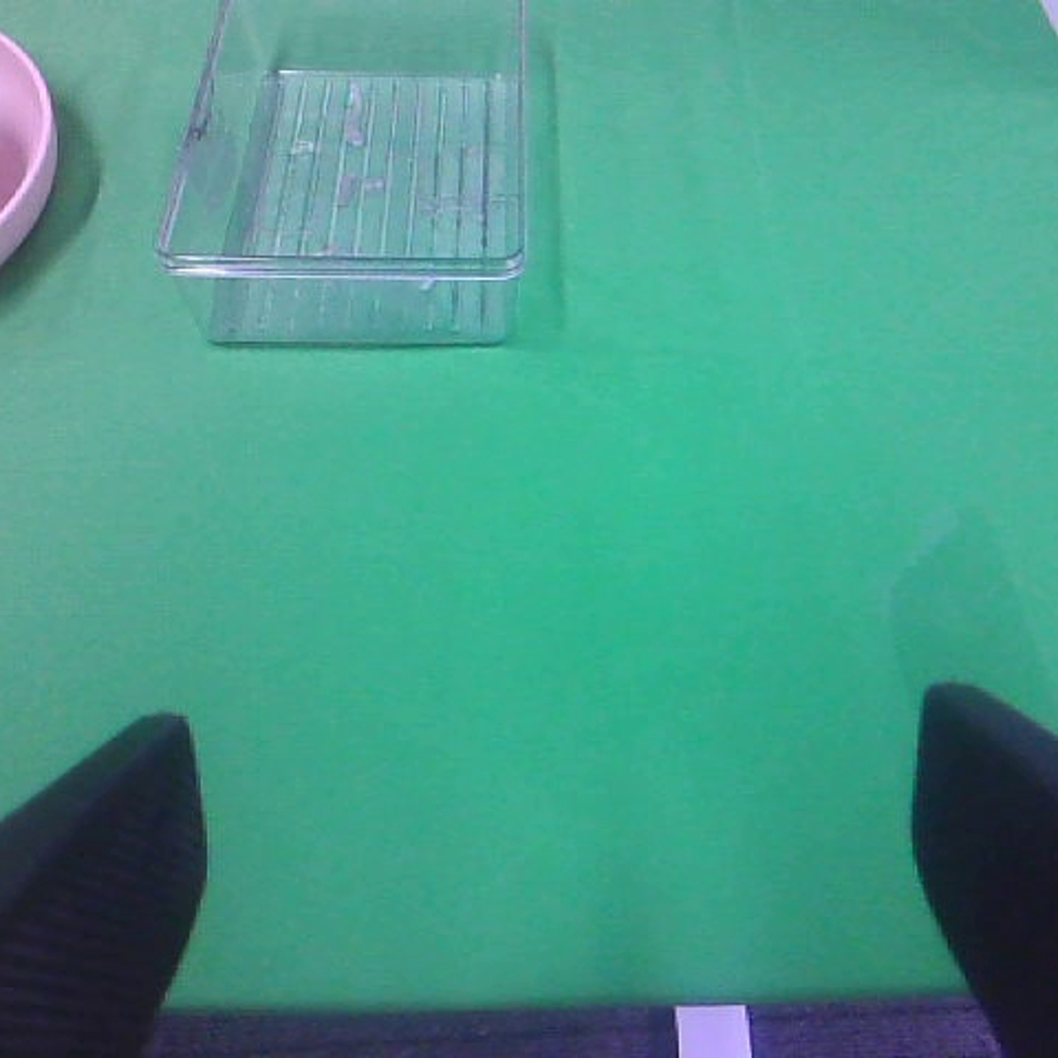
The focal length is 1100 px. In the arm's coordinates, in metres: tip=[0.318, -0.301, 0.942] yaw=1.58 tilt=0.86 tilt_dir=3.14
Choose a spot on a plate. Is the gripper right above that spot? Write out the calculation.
Plate: pixel (9, 186)
Where the gripper would land: (510, 968)
Error right in the image ≈ -0.214 m
Error up in the image ≈ 0.308 m
Image right, in the arm's axes = (cos(yaw), sin(yaw)) = (cos(1.58), sin(1.58)) = (-0.009, 1.000)
Image up, in the arm's axes = (-sin(yaw), cos(yaw)) = (-1.000, -0.009)
Move = error right × image right + error up × image up = -0.214 × (-0.009, 1.000) + 0.308 × (-1.000, -0.009) = (-0.306, -0.217) m
New position = tip + move = (0.318, -0.301) + (-0.306, -0.217) = (0.012, -0.518) m
Distance to move = √((-0.306)² + (-0.217)²) = 0.375 m
Lined up (within 0.02 m)? 0.375 ≥ 0.02, so no
